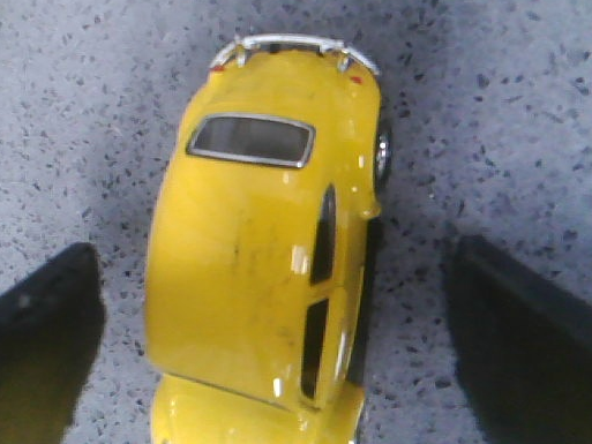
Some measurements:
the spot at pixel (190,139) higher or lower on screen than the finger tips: higher
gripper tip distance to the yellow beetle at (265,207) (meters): 0.024
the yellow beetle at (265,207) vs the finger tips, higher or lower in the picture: higher
